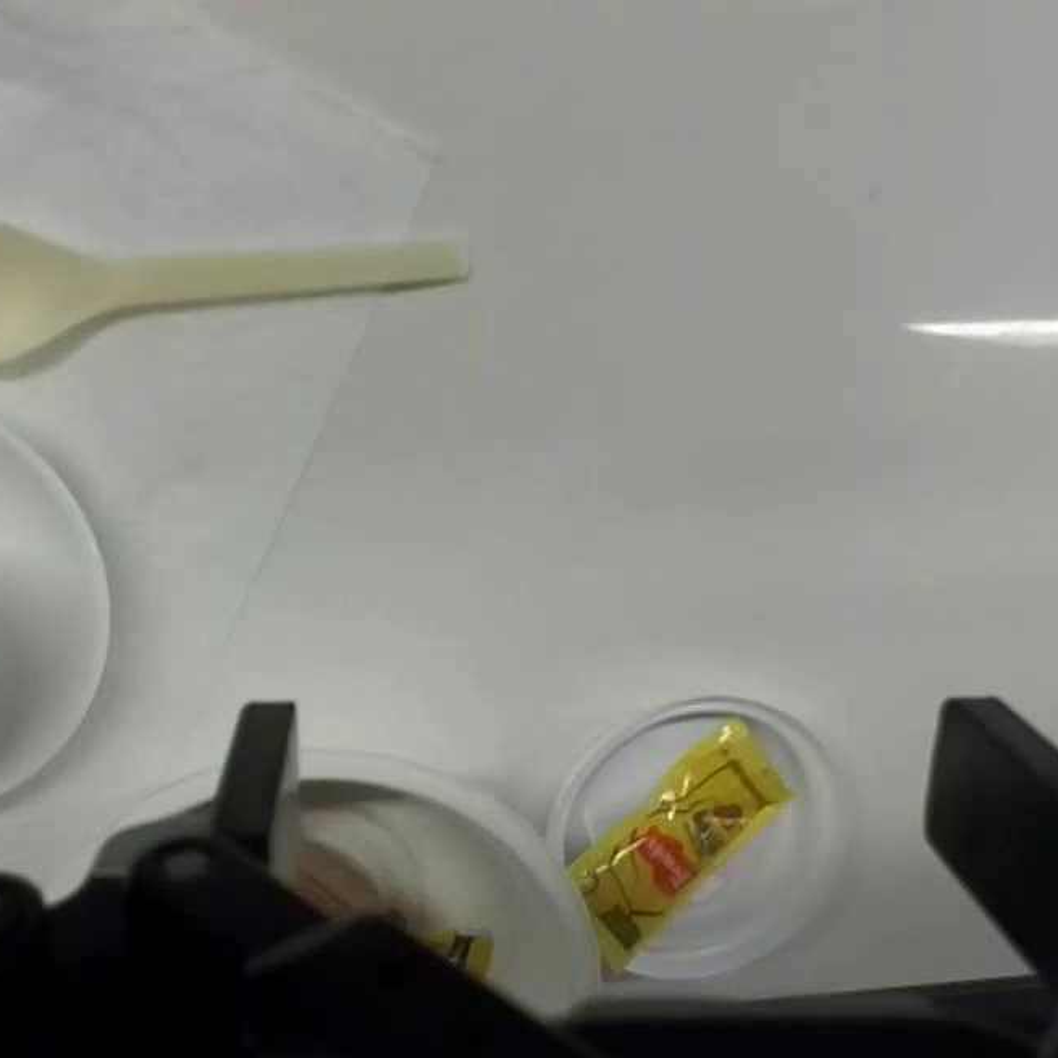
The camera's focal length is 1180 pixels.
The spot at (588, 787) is 0 millimeters above the table.
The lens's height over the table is 318 millimeters.
